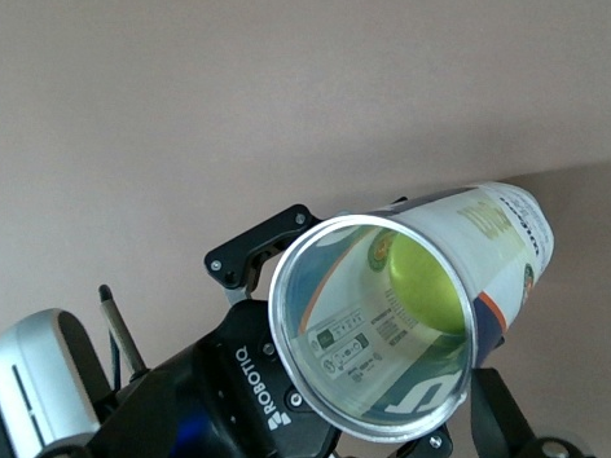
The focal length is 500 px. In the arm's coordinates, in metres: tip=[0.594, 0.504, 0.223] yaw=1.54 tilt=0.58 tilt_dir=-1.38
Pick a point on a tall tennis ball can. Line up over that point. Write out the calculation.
Tall tennis ball can: at (395, 298)
Where the gripper would land: (437, 280)
Gap right in the picture ≈ -0.020 m
Gap up in the picture ≈ -0.011 m
Picture right, in the arm's axes = (cos(yaw), sin(yaw)) = (cos(1.54), sin(1.54)) = (0.031, 1.000)
Picture up, in the arm's axes = (-sin(yaw), cos(yaw)) = (-1.000, 0.031)
Move = gap right × picture right + gap up × picture up = -0.020 × (0.031, 1.000) + (-0.011) × (-1.000, 0.031) = (0.010, -0.020) m
Target = tip + move = (0.594, 0.504) + (0.010, -0.020) = (0.604, 0.484) m
Length of the move = √(0.010² + (-0.020)²) = 0.022 m
Lined up already (within 0.02 m)? 0.022 ≥ 0.02, so no
